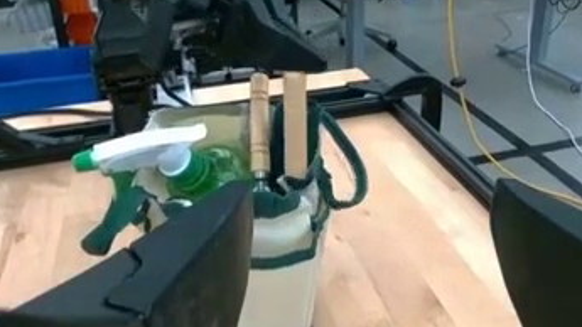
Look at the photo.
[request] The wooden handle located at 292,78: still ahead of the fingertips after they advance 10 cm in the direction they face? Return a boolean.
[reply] True
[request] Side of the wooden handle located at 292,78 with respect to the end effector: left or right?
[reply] Left.
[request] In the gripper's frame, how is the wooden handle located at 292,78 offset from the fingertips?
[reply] 2.8 cm to the left, 6.6 cm down and 29.1 cm forward.
